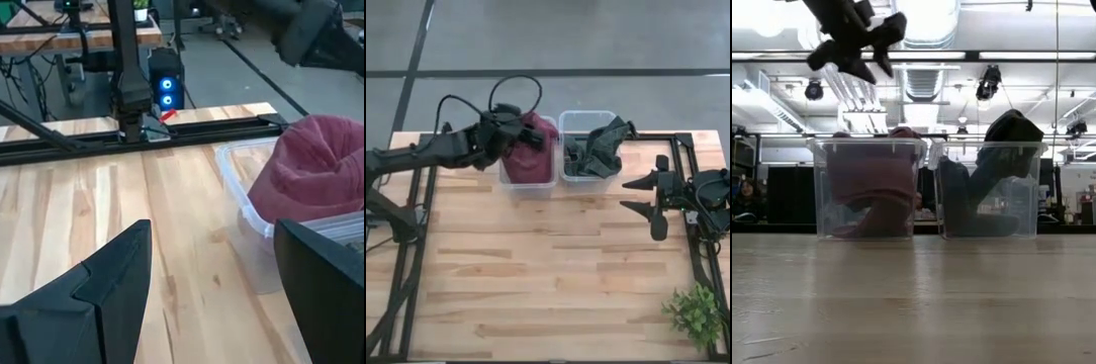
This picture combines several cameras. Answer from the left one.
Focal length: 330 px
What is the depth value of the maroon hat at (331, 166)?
17 in.

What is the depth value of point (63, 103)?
105 in.

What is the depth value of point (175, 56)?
92 in.

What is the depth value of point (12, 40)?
60 in.

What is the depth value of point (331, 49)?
12 in.

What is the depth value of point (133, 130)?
29 in.

